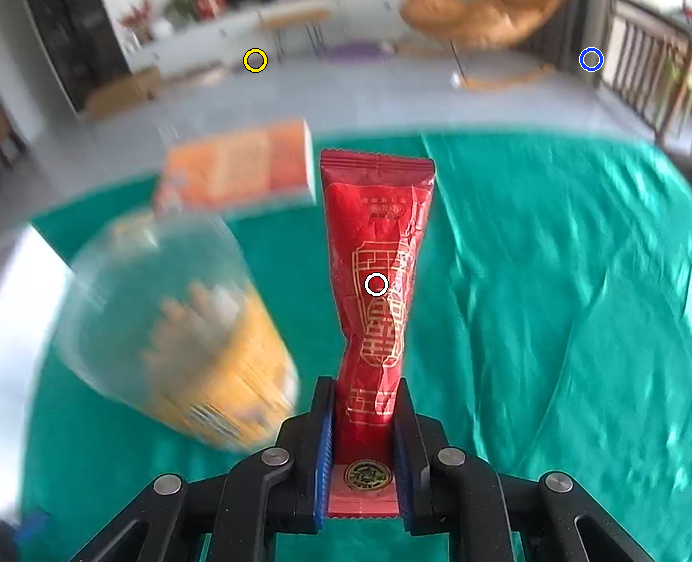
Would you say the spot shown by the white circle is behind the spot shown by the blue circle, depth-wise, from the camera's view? No
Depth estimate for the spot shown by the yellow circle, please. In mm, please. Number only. 2198
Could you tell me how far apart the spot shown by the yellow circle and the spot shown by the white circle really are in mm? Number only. 2745
